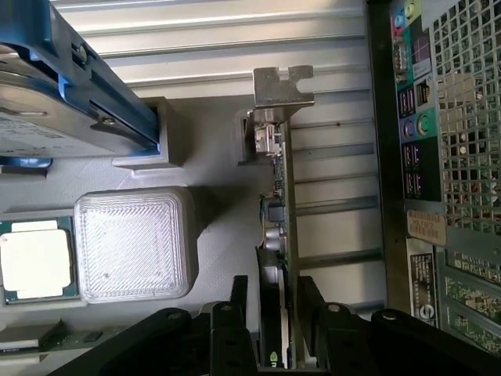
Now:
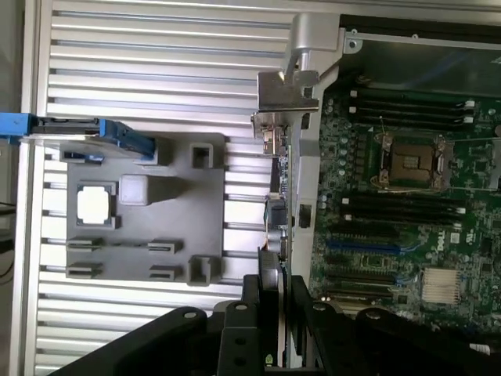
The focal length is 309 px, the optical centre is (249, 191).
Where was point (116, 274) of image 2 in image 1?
out of view
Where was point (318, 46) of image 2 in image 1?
out of view
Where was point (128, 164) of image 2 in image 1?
[103, 170]
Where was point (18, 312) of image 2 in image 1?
out of view
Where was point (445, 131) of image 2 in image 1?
out of view
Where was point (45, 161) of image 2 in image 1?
out of view
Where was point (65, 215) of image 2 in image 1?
out of view
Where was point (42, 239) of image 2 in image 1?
out of view
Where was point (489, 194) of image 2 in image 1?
out of view
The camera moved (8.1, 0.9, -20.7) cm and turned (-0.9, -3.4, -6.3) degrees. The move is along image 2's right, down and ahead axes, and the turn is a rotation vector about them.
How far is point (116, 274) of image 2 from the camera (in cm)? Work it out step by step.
Match in image 1: out of view, so can't triangulate
Estimated depth ≈ 42.6 cm
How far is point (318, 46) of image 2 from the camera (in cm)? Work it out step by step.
Match in image 1: out of view, so can't triangulate
Estimated depth ≈ 25.1 cm
